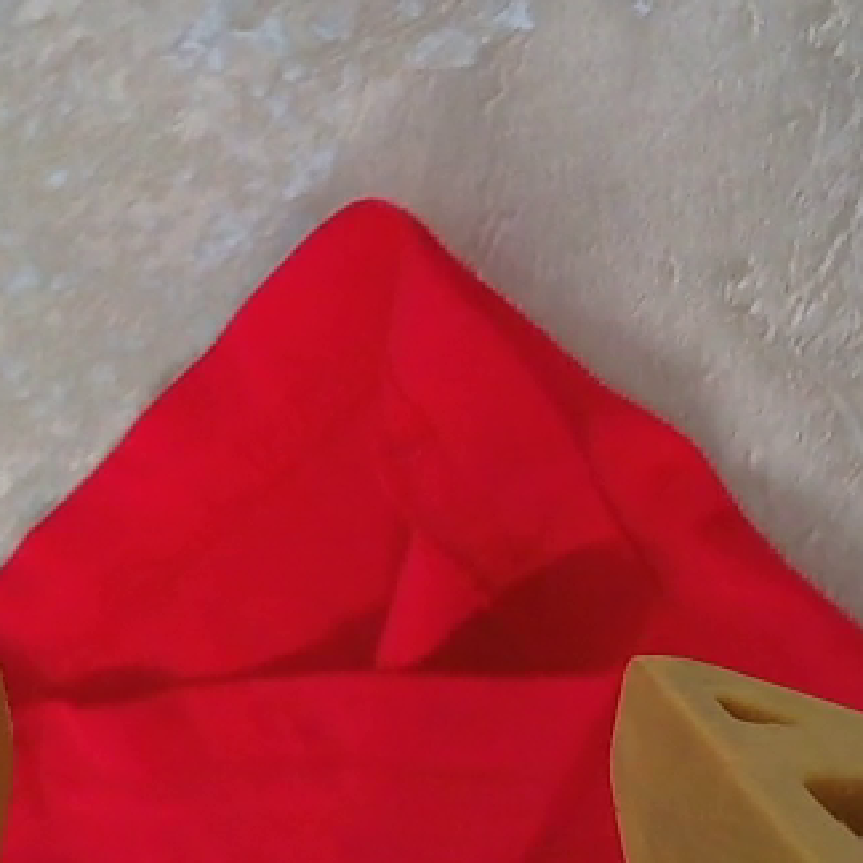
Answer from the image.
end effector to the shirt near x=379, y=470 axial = 63 millimetres
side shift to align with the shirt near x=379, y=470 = right: 10 millimetres
